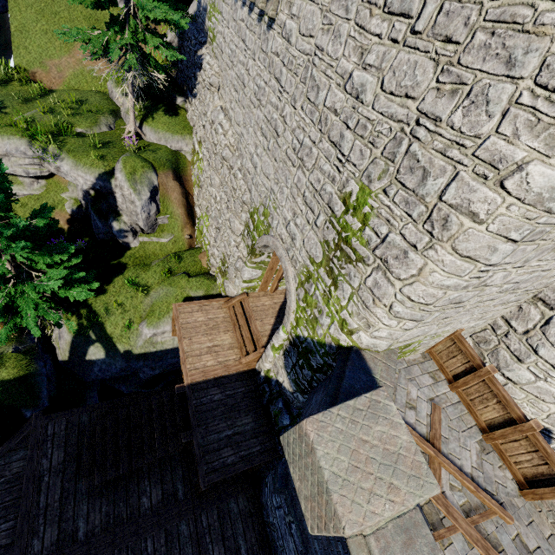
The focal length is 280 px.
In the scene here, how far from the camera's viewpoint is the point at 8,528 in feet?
24.2

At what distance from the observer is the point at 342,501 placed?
349 cm

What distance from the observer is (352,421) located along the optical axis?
13.0 feet

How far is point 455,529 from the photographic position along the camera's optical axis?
16.5 ft

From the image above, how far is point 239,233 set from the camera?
1118 cm

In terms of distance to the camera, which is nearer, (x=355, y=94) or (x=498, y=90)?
(x=498, y=90)

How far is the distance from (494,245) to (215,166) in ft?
35.8

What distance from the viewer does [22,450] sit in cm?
841

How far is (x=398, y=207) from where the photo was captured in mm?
4430

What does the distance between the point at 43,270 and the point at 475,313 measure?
42.6 feet

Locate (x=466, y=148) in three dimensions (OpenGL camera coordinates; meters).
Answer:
(2.36, 1.61, -3.46)

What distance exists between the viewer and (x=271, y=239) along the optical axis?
8.45m

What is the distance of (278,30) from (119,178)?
26.8 ft

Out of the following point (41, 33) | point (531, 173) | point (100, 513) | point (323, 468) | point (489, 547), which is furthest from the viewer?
point (41, 33)

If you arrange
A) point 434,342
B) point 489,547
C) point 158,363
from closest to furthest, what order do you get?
point 489,547
point 434,342
point 158,363

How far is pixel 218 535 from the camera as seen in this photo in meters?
8.48

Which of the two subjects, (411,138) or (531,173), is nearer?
(531,173)

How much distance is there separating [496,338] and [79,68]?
23.4 meters

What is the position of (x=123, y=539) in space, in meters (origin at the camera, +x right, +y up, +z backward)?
(-4.34, -7.40, -7.82)

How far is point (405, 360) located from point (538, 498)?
3429 millimetres

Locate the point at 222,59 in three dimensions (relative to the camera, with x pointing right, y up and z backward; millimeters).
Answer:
(-2329, 9222, -11734)

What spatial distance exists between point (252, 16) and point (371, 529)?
12.8 meters

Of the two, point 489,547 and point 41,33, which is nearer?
point 489,547
